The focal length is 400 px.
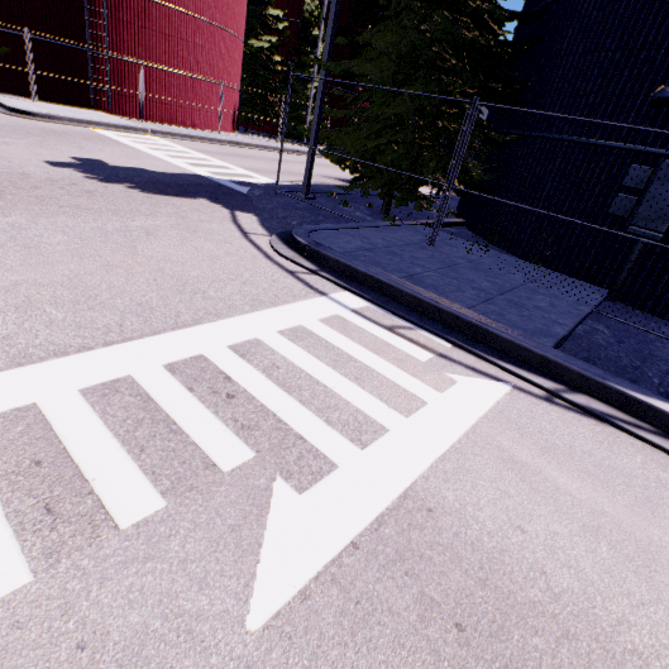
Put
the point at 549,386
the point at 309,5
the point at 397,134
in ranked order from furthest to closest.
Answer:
the point at 309,5 > the point at 397,134 > the point at 549,386

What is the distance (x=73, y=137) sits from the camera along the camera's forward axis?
47.7ft

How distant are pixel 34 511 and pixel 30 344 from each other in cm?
192

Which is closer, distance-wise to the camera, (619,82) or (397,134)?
(619,82)

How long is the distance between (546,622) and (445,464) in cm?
121

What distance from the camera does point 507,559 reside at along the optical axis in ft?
8.75

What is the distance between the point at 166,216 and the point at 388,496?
7.25 meters

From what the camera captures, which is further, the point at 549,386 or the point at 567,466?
the point at 549,386

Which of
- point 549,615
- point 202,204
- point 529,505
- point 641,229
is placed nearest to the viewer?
point 549,615

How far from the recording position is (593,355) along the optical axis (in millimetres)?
6127

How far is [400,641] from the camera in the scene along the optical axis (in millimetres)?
2103

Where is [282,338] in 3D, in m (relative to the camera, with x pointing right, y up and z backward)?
(-0.60, -0.04, -4.68)

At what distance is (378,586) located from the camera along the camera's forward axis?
2.34 metres

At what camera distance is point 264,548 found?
94.7 inches

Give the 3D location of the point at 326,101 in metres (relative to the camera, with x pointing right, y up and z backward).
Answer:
(-0.67, 21.32, -37.14)

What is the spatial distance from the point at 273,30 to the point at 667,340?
38113 mm

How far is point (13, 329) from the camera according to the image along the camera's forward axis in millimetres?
3809

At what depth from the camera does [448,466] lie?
11.0 feet

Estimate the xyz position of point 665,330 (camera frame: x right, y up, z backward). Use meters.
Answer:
(6.28, 0.07, -7.63)

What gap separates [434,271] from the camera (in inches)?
295

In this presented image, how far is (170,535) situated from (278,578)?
682 millimetres

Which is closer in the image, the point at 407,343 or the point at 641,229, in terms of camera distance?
the point at 407,343

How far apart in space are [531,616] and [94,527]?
2.58m
